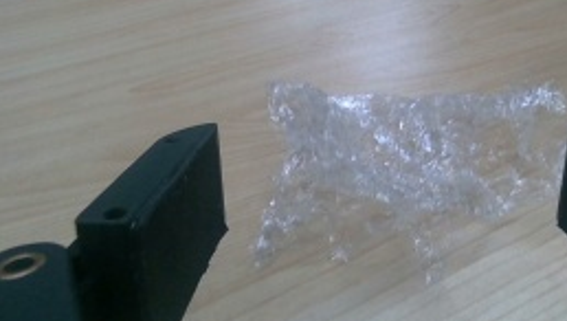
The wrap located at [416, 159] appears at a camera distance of 25.6 cm.
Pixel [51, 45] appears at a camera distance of 35.7 cm.
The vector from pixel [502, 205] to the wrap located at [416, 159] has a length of 5.0 cm.
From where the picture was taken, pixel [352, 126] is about 27.3 cm away.
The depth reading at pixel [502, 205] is 23.2 cm.
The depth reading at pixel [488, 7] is 36.4 cm.
